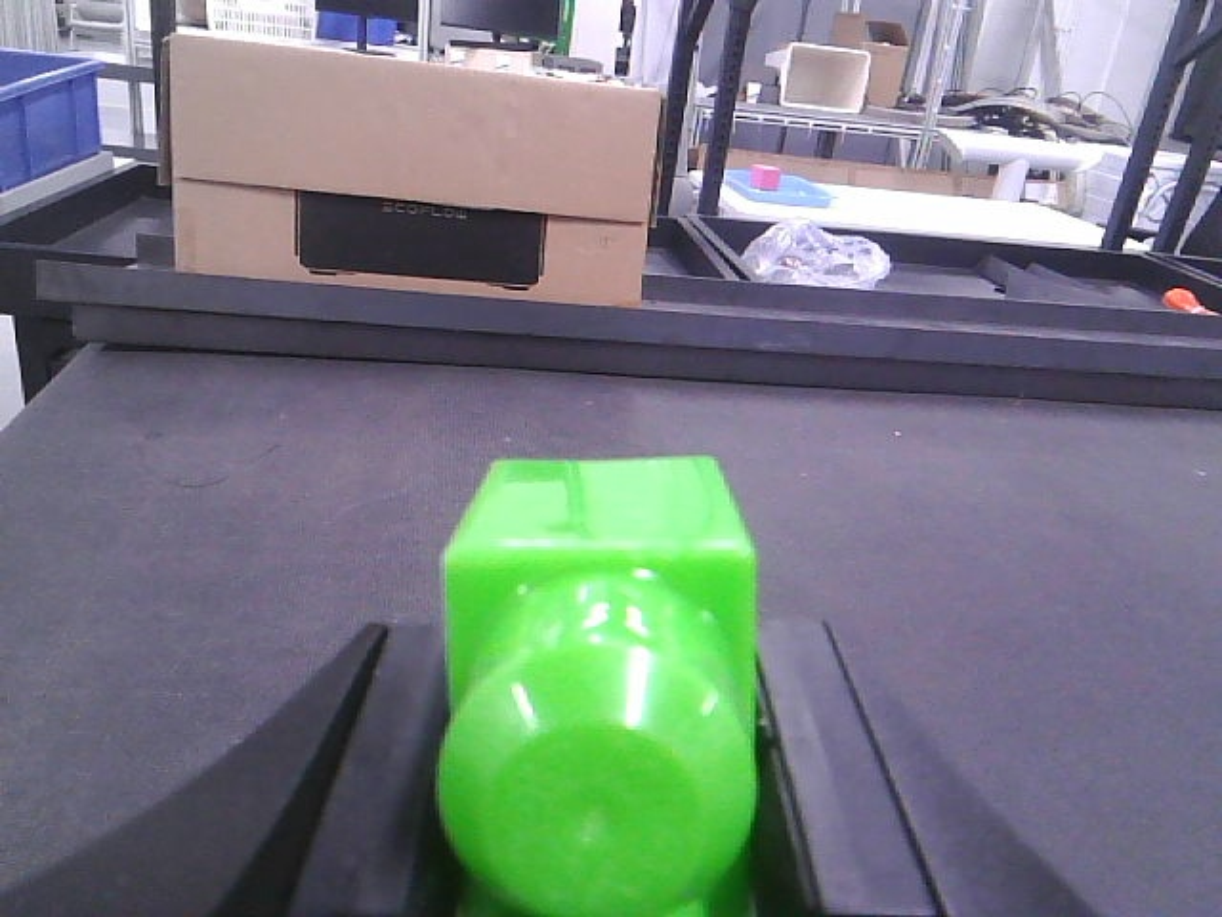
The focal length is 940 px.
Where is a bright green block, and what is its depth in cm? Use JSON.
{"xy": [596, 575], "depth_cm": 8.9}
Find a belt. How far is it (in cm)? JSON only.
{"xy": [993, 537], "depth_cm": 76.7}
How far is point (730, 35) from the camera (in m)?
1.543
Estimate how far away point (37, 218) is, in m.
1.311
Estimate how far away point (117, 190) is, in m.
1.521
